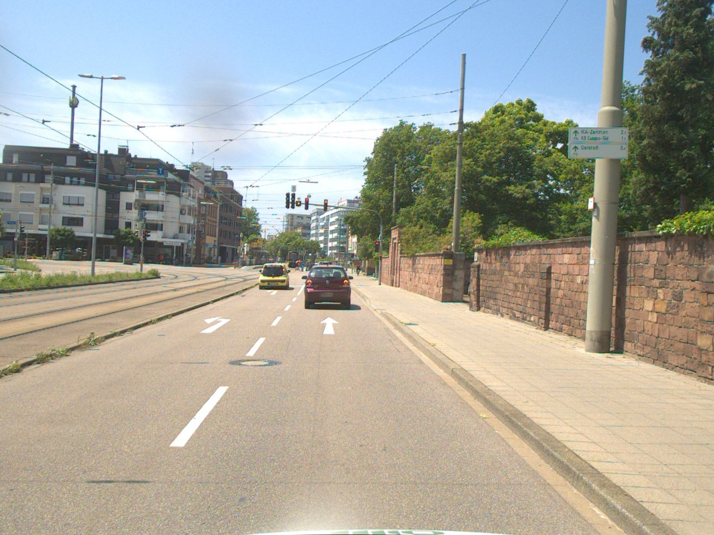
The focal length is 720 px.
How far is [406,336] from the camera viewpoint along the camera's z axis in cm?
1505

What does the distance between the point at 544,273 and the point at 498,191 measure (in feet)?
116

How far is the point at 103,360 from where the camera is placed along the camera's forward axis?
35.3ft

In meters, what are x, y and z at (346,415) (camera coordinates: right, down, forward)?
(-0.11, 1.38, 7.04)

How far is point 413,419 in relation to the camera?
702 cm

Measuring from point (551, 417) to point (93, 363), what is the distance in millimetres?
6704

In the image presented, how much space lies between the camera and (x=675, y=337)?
10.5m

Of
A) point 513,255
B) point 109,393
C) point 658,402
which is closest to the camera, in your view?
point 658,402

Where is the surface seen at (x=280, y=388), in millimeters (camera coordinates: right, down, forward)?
(-909, 1387, 8621)

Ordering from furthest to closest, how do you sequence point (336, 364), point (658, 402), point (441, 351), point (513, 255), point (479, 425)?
point (513, 255), point (441, 351), point (336, 364), point (658, 402), point (479, 425)

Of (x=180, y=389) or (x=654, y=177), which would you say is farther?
(x=654, y=177)

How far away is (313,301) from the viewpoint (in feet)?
80.9

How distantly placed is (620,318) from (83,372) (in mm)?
8691

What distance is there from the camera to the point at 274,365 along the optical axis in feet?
34.6

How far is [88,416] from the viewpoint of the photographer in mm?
6820

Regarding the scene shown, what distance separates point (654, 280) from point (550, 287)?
515 centimetres

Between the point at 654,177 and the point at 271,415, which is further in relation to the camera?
the point at 654,177

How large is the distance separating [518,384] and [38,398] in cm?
541

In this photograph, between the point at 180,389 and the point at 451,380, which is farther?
the point at 451,380

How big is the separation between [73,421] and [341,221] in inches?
2394

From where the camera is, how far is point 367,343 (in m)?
13.8

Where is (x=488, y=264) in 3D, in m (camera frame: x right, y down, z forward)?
(4.14, -0.10, 22.66)

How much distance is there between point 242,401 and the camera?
784 centimetres
